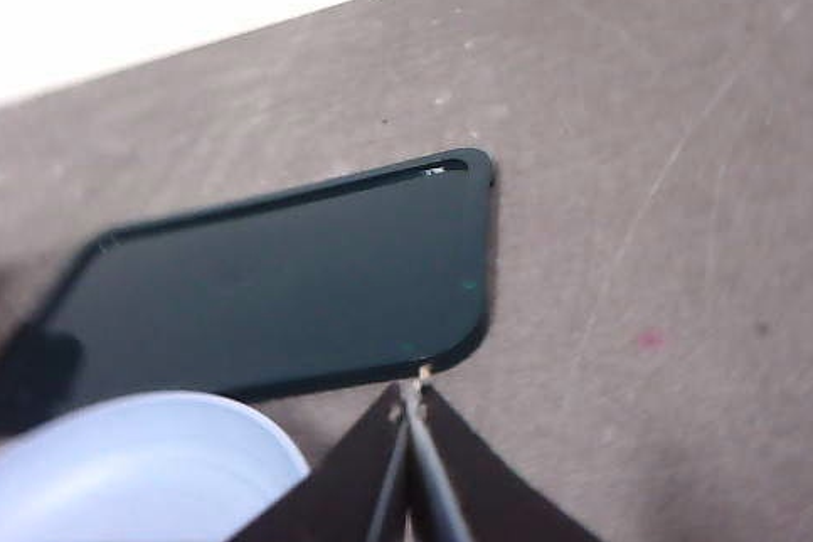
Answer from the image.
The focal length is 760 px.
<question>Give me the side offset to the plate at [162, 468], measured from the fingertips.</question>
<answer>Left 0.101 metres.</answer>
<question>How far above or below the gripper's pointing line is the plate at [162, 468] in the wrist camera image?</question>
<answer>Down 0.120 metres.</answer>
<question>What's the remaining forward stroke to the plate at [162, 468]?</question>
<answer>0.153 metres.</answer>
